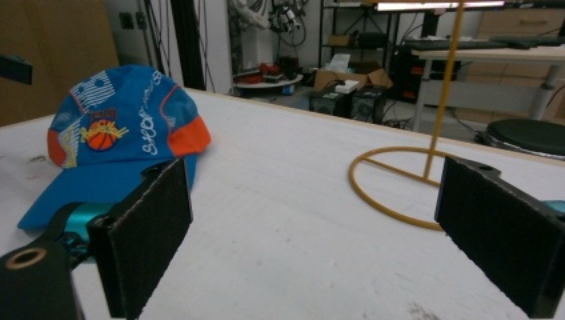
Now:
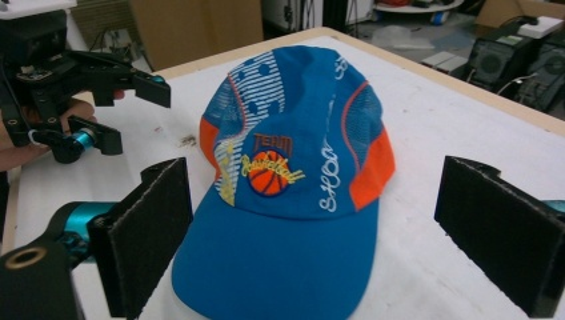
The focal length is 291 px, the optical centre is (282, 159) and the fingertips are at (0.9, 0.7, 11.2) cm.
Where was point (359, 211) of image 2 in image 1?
[176, 156]
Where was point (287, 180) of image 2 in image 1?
[116, 135]
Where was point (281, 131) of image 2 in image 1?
[108, 105]
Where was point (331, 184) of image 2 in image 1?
[149, 135]
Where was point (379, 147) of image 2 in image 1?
[194, 125]
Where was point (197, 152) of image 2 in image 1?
[47, 163]
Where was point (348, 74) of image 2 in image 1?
[164, 81]
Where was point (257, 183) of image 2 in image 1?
[94, 143]
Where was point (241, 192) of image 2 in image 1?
[82, 153]
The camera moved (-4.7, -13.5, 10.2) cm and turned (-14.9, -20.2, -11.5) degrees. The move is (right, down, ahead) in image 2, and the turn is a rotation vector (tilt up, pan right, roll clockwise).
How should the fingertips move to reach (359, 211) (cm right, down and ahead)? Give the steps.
Same point in image 1: (176, 156)
Lens distortion: small
With the camera's turn undone = (176, 156) rotated by (14.9, 20.2, 11.5) degrees = (291, 70)
Parallax in y = 70 - 211 = -141 px
Pixels from centre = 70 - 159 = -89 px
Depth = (focal length * move down - pixels from centre * move ahead) / parallax = (291 * (-13.5) - (-89) * 10.2) / (-141) = (-3928.5 - (-907.8)) / (-141) = -3020.7 / (-141) = 21.4 cm
Right of the camera = (x - centre x) * depth / focal length = (359 - 282) * 21.4 / 291 = 5.7 cm
Down from the camera = (y - centre y) * depth / focal length = (211 - 159) * 21.4 / 291 = 3.8 cm
From the fingertips = (right, down, depth) - fingertips = (5.7, 3.8, 21.4) - (0.9, 0.7, 11.2) = (4.8, 3.1, 10.2) cm
If I closed now, would that point be between the fingertips? no
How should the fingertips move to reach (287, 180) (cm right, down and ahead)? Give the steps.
Same point in image 1: (116, 135)
Lens distortion: small
With the camera's turn undone = (116, 135) rotated by (14.9, 20.2, 11.5) degrees = (242, 41)
Parallax in y = 41 - 180 = -139 px
Pixels from centre = 41 - 159 = -118 px
Depth = (focal length * move down - pixels from centre * move ahead) / parallax = (291 * (-13.5) - (-118) * 10.2) / (-139) = (-3928.5 - (-1203.6)) / (-139) = -2724.9 / (-139) = 19.6 cm
Right of the camera = (x - centre x) * depth / focal length = (287 - 282) * 19.6 / 291 = 0.3 cm
Down from the camera = (y - centre y) * depth / focal length = (180 - 159) * 19.6 / 291 = 1.4 cm
From the fingertips = (right, down, depth) - fingertips = (0.3, 1.4, 19.6) - (0.9, 0.7, 11.2) = (-0.6, 0.7, 8.4) cm
If I closed now, would that point be between the fingertips? no
